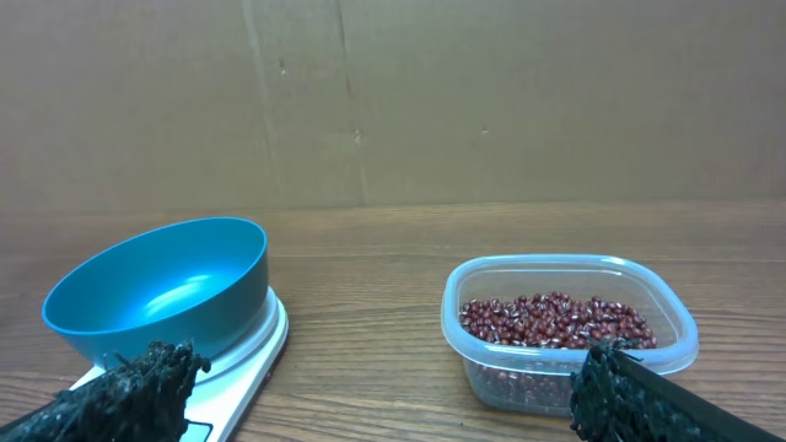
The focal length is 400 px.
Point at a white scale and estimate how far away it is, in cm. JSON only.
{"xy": [227, 386], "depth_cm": 30.7}
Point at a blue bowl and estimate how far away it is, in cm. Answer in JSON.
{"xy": [170, 287], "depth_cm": 39.6}
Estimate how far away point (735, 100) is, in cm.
49.8
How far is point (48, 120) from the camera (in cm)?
69.4
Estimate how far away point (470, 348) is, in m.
0.251
